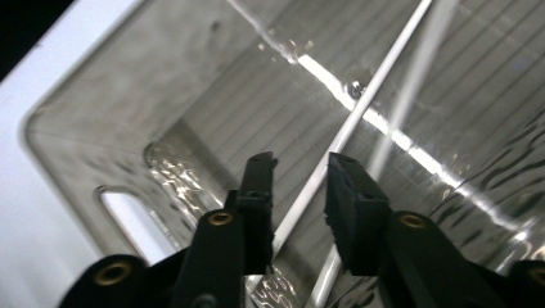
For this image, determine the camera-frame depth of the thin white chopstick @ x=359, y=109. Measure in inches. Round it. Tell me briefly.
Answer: Depth: 6 inches.
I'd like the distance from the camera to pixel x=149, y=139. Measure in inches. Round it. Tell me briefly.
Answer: Maybe 7 inches.
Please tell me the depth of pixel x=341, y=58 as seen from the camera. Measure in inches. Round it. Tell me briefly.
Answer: 7 inches.
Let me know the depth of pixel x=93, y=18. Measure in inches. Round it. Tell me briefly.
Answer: 9 inches, roughly.
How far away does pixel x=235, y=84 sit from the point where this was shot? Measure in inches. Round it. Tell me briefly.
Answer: 7 inches from the camera.
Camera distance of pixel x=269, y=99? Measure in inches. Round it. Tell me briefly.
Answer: It's 7 inches away.
